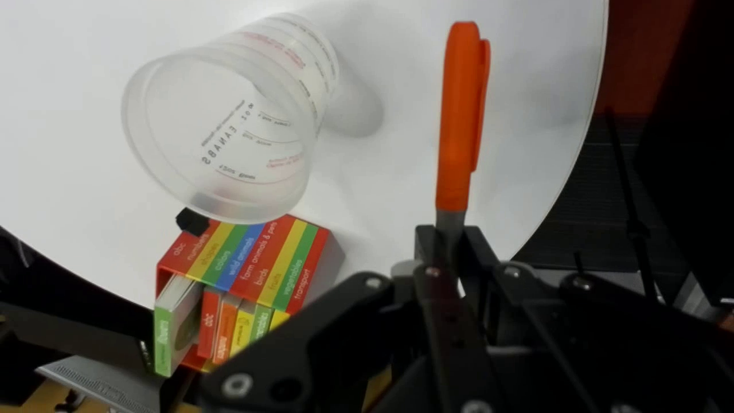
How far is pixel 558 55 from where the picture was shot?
258mm

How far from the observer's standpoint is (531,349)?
0.324ft

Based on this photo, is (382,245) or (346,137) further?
(382,245)

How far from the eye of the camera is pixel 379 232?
377mm

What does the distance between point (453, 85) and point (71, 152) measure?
0.39 meters

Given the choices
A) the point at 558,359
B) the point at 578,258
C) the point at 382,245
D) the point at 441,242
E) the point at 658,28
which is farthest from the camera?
the point at 578,258

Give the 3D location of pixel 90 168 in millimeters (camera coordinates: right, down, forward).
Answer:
(-259, -35, 391)

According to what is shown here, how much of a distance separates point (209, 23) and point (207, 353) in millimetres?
270

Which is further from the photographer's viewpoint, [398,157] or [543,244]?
[543,244]

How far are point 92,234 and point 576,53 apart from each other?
48.7 cm

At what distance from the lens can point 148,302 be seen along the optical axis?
0.53 m

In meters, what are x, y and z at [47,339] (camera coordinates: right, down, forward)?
(-1.081, 0.443, 1.414)

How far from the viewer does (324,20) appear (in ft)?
0.87

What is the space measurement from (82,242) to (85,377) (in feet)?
4.68

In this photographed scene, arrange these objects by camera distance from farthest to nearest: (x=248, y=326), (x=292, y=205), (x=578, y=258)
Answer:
(x=578, y=258), (x=248, y=326), (x=292, y=205)

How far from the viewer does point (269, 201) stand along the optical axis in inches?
9.28

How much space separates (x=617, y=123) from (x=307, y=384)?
118.6 cm

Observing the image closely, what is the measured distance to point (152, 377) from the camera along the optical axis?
1625mm

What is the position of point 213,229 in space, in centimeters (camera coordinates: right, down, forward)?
(-12.4, 1.8, 33.4)

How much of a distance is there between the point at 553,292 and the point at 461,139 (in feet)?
0.18

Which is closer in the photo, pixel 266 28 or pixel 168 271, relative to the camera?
pixel 266 28

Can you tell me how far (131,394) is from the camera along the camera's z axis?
1590mm

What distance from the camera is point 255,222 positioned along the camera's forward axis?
22.8cm
